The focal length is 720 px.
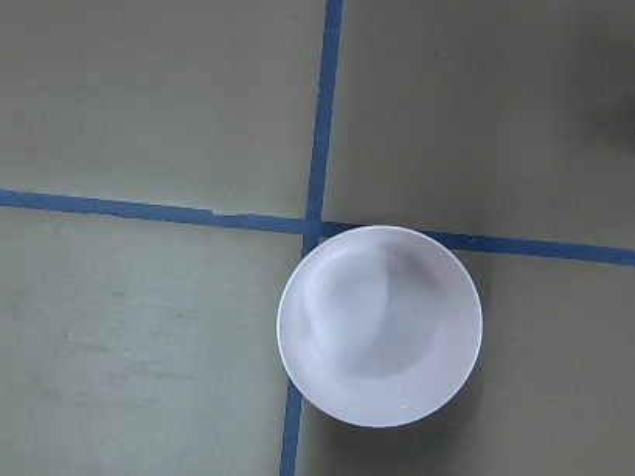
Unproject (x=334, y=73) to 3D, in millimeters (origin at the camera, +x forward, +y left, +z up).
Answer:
(444, -10, 101)

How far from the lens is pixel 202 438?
46.7cm

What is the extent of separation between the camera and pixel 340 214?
0.453 m

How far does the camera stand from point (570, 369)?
1.521 feet

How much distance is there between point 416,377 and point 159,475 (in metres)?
0.182

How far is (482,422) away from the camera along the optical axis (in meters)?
0.467

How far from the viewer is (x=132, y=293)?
457 mm

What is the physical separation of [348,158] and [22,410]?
0.268 meters

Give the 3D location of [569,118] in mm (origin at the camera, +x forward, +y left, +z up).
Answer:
(448, -155, 74)

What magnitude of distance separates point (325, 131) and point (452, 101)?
0.080m

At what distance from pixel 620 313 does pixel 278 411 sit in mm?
228

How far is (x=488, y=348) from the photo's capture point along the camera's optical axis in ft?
1.515

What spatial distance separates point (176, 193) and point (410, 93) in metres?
0.158

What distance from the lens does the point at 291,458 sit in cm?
46.8

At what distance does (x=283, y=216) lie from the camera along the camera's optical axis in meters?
0.453

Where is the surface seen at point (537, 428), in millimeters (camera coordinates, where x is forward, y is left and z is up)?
(467, -144, -125)

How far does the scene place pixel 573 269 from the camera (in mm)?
457

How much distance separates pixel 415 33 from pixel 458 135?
0.222 ft
